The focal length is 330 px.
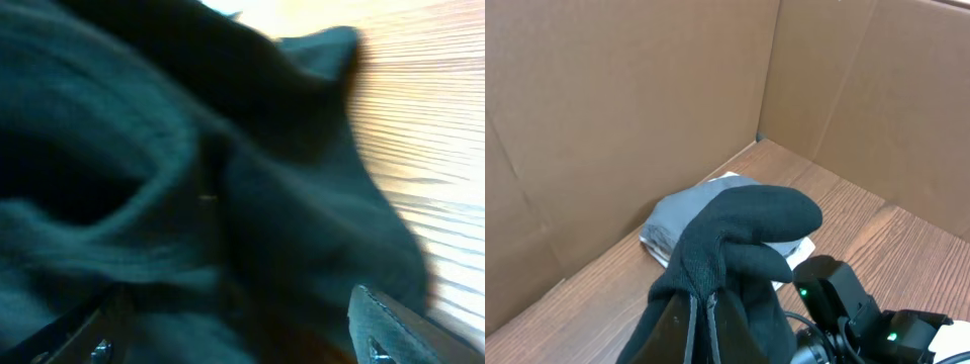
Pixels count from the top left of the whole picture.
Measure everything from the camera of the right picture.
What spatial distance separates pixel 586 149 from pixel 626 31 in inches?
7.67

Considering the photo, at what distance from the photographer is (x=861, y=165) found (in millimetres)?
855

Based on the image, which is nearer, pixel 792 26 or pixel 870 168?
pixel 792 26

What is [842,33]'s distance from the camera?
2.352 ft

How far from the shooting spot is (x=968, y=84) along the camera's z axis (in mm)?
628

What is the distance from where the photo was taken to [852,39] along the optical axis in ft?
2.33

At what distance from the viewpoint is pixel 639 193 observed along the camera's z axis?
0.69 metres

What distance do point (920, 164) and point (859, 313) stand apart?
521 millimetres

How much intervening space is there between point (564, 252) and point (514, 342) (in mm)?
164

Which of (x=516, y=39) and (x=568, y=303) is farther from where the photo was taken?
(x=568, y=303)

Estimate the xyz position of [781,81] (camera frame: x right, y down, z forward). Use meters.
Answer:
(0.140, -0.264, 0.872)

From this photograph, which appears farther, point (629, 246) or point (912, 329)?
point (629, 246)

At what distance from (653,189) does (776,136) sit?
1.412 feet

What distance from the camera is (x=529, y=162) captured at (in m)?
0.45

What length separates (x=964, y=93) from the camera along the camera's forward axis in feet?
2.10

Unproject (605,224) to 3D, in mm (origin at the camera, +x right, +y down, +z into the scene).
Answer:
(-247, 85, 650)

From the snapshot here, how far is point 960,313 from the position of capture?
2.147 ft
